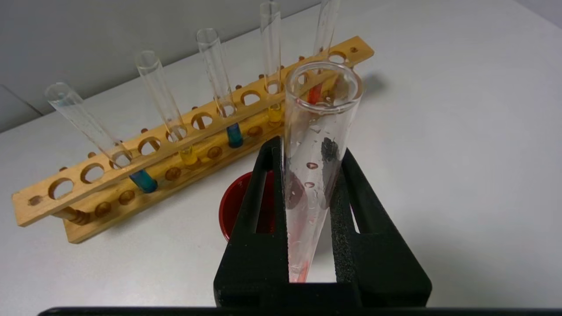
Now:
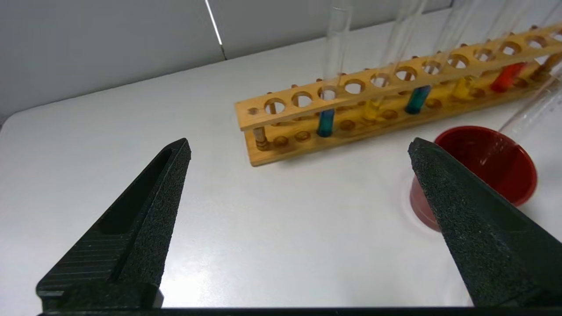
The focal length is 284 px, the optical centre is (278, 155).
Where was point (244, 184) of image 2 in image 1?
[68, 268]
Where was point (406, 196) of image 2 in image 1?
hidden
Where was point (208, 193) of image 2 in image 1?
[23, 292]
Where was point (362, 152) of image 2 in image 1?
[192, 198]
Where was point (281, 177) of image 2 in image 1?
[110, 248]
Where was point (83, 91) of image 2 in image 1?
out of view
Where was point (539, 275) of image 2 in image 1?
on the gripper
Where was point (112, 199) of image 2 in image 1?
out of view
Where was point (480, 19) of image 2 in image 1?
[298, 32]
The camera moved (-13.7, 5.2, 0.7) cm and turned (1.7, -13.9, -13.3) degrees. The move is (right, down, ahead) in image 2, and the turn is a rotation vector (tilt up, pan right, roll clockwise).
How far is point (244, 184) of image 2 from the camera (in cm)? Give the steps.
Match in image 1: (68, 268)
Lens distortion: small
Without the rotation = (68, 268) rotated by (-1.7, 13.9, 13.3) degrees = (141, 224)
Parallax in x = 141 − 244 = -103 px
Pixels from centre = 141 − 278 = -137 px
Depth = (focal length × move right − pixels from centre × move ahead) ÷ parallax = (284 × (-13.7) − (-137) × 0.7) ÷ (-103) = (-3890.8 − (-95.9)) ÷ (-103) = -3794.9 ÷ (-103) = 36.8 cm
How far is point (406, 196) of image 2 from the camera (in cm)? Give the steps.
Match in image 1: hidden, so can't triangulate
Estimated depth ≈ 32.5 cm
